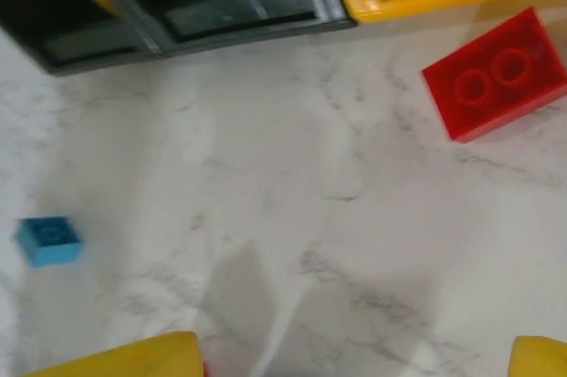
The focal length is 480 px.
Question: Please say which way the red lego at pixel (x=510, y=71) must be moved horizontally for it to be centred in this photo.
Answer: left

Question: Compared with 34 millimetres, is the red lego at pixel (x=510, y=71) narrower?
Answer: nope

